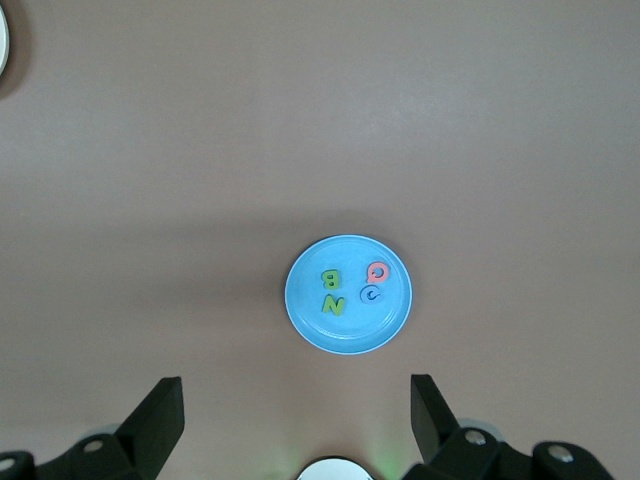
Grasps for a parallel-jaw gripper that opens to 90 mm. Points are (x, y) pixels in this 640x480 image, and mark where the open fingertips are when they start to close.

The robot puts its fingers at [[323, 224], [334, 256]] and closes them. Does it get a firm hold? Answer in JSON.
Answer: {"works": true}

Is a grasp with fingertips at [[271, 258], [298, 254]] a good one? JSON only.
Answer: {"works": false, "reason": "finger_hits_object"}

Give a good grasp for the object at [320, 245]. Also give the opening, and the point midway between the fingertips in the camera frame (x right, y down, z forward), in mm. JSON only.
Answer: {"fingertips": [[279, 292], [305, 288]], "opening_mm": 44, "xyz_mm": [-48, 78, 622]}

